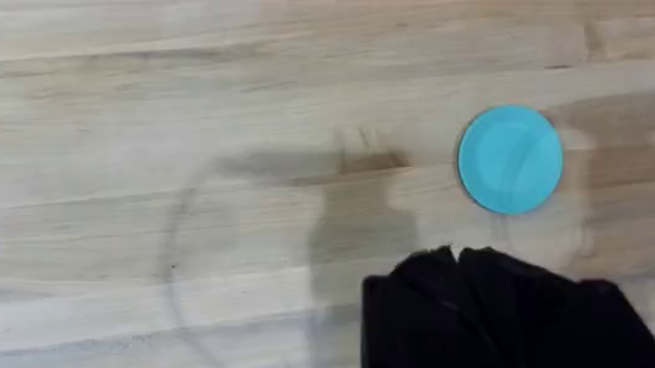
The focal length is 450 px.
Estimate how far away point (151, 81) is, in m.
0.437
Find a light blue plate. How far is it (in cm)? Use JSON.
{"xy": [509, 149], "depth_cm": 47.8}
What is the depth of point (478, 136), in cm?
47.3
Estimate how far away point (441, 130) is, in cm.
47.3
